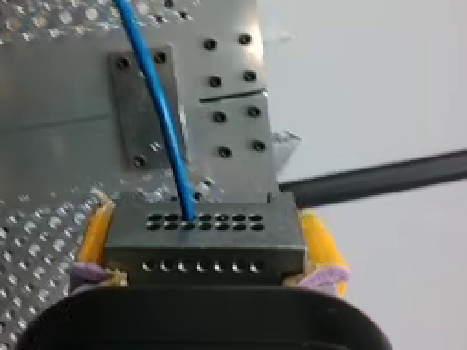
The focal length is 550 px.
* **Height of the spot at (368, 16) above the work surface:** 0.000 metres.
